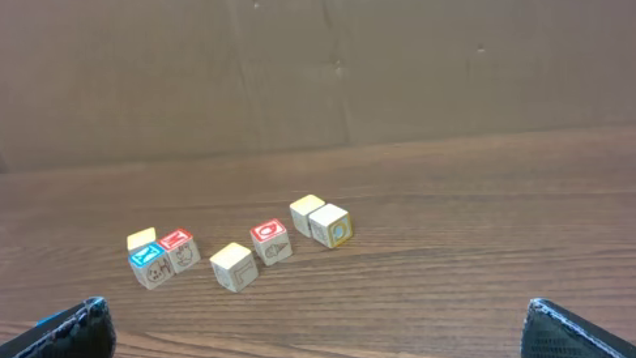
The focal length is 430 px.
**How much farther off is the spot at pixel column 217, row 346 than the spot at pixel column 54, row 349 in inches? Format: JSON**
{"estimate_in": 10.6}

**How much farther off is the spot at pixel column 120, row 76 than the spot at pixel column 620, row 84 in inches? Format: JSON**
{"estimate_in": 7.8}

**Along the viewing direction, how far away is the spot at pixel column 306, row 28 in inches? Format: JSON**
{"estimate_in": 23.1}

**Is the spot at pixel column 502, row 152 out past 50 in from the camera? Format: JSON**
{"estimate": false}

